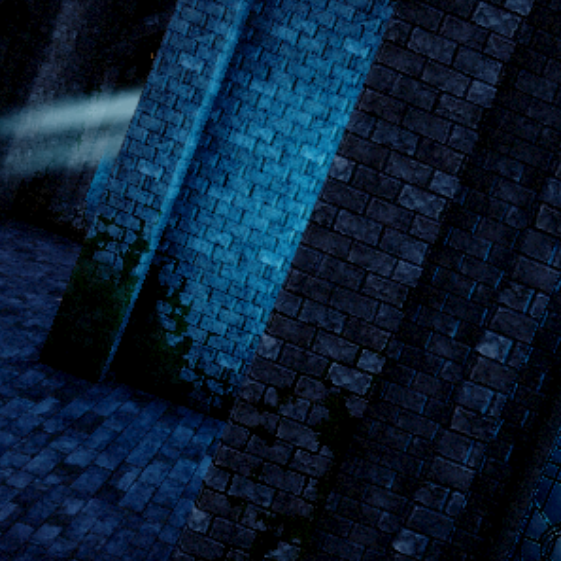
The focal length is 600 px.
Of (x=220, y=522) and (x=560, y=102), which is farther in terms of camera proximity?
(x=220, y=522)

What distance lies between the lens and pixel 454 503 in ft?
18.0

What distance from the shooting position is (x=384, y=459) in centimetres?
559

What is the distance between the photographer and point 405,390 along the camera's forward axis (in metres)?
5.45

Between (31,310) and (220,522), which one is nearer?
(220,522)

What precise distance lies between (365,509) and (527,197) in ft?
10.4

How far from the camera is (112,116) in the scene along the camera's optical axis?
18.1 m

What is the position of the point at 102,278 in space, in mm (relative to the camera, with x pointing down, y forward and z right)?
(-84, 8526, -2258)

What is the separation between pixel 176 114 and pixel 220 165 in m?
0.86

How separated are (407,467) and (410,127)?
3.06 metres

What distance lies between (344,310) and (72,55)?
528 inches

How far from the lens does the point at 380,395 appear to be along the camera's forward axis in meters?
5.49

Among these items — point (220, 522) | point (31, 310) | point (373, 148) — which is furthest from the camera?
point (31, 310)

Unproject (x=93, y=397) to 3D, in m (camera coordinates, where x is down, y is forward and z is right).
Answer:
(1.43, 8.46, -2.30)

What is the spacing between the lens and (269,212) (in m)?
8.36

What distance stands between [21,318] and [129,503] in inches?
172

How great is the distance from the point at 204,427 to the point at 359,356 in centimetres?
426

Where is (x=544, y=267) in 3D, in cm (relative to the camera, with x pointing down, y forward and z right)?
(-12, 503, 233)

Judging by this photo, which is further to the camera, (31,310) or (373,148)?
(31,310)

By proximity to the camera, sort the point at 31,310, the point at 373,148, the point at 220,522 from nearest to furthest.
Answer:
the point at 373,148 → the point at 220,522 → the point at 31,310

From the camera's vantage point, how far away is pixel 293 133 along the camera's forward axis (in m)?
8.13

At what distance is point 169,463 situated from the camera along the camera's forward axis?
7.62m

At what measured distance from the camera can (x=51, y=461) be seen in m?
6.92
